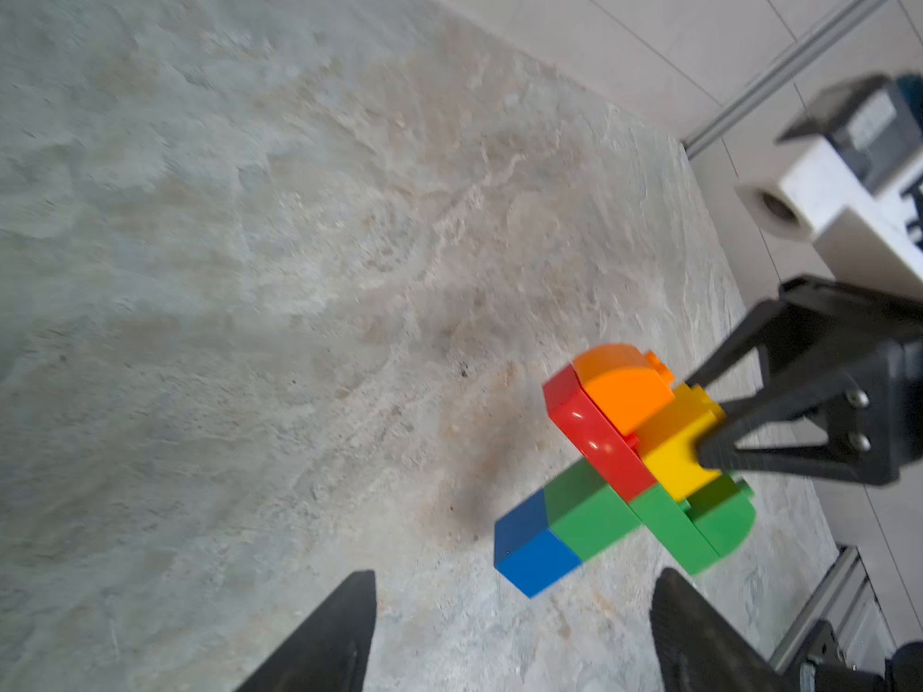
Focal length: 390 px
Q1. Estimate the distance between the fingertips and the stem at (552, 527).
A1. Approximately 11.0 cm.

